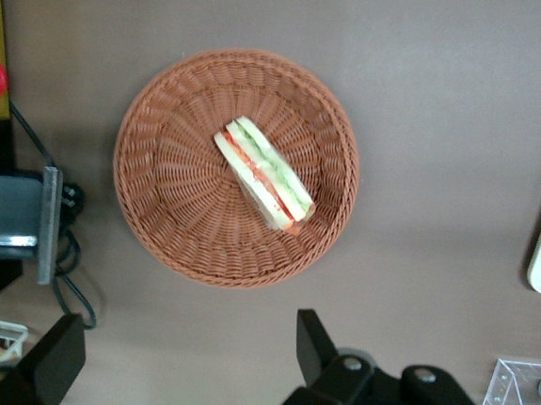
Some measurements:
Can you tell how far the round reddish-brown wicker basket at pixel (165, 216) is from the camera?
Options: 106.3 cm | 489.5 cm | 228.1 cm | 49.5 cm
49.5 cm
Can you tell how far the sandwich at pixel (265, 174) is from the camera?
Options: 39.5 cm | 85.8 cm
39.5 cm
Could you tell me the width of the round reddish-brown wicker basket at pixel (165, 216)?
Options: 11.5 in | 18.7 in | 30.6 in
11.5 in
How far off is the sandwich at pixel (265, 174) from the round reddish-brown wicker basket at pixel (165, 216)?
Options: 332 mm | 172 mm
172 mm
